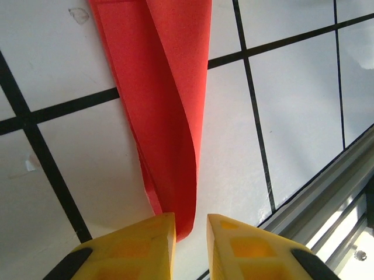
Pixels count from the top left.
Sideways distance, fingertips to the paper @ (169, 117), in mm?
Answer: 8 mm left, more or less.
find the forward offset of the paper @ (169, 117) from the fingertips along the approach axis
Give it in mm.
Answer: That'd be 16 mm.
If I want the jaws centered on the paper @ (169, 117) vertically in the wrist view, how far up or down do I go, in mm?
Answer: Just 41 mm up.
